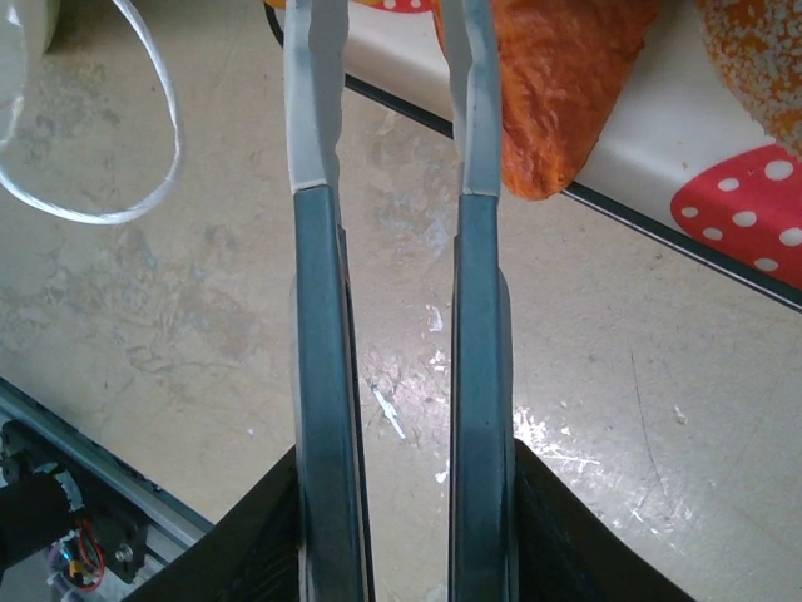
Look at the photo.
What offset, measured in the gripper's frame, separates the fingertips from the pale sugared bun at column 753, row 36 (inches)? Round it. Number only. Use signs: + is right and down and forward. [+4, -3, +4]
